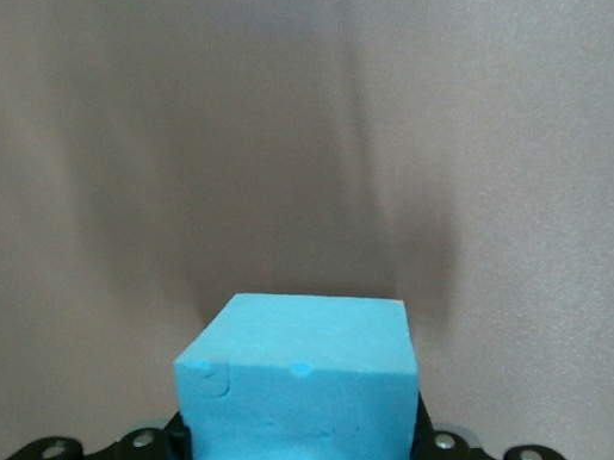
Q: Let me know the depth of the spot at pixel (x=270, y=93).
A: The spot at pixel (x=270, y=93) sits about 0.166 meters away.
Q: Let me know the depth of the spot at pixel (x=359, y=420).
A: The spot at pixel (x=359, y=420) sits about 0.112 meters away.
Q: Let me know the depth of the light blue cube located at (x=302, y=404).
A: The light blue cube located at (x=302, y=404) sits about 0.114 meters away.
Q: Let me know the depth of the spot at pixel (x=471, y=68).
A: The spot at pixel (x=471, y=68) sits about 0.148 meters away.
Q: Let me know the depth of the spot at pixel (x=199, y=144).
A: The spot at pixel (x=199, y=144) sits about 0.176 meters away.
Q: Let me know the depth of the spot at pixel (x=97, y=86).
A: The spot at pixel (x=97, y=86) sits about 0.182 meters away.
